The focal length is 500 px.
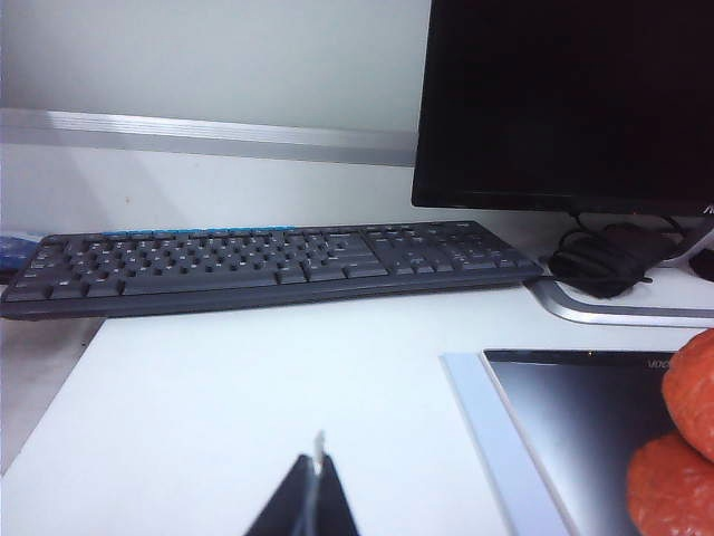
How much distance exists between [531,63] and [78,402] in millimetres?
385

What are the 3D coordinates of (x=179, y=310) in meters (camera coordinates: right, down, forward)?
(-0.142, 0.032, 0.386)

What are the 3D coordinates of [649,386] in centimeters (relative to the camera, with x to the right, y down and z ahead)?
(19.4, 8.0, 34.8)

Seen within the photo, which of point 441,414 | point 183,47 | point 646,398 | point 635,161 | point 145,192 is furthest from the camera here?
point 145,192

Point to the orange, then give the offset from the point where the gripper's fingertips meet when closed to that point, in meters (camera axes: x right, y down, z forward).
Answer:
(692, 391), offset (0.177, 0.025, 0.168)

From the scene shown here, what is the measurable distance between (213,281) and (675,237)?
515 millimetres

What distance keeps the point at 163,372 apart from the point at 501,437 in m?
0.213

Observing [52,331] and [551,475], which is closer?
[551,475]

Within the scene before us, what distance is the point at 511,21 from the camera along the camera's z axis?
1.221ft

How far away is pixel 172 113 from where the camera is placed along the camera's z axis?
56.4 centimetres

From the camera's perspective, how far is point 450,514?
244 mm

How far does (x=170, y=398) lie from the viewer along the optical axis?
0.304m

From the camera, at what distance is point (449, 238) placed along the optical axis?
20.61 inches

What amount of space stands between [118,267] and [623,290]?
0.455 m

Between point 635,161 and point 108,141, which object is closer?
point 635,161

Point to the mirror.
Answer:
(558, 414)

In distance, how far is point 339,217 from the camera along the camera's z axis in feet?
2.012

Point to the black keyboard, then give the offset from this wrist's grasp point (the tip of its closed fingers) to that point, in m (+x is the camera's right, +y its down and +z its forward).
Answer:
[268,261], offset (-0.076, -0.044, 0.345)

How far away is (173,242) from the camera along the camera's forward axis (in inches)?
18.36

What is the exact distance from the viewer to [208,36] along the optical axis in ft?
1.754
